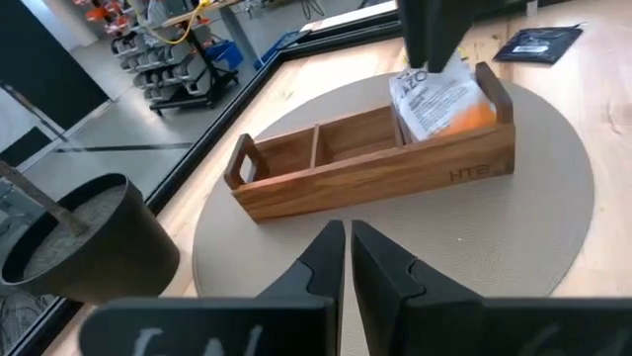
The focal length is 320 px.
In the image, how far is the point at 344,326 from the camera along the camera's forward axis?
0.725 ft

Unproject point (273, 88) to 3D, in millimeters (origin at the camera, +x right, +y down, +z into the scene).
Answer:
(-80, -162, 561)

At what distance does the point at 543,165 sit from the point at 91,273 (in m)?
0.376

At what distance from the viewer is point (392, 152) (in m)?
0.256

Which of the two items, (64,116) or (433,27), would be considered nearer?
(433,27)

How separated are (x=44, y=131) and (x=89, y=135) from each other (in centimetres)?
42.7

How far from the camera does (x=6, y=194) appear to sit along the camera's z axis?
2138 mm

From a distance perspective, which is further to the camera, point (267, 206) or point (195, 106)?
point (195, 106)

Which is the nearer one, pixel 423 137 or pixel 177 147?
pixel 423 137

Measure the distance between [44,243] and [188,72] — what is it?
274.3 cm

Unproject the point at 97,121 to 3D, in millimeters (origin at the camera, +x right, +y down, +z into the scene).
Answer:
(-2816, -761, 4032)

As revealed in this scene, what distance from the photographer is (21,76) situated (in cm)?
334.9

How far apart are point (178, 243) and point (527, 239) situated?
0.332 meters

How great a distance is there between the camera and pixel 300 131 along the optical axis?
33.0cm

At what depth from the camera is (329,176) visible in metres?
0.275

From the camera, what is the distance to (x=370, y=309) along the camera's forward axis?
8.0 cm

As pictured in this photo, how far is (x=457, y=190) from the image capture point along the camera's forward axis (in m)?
0.265
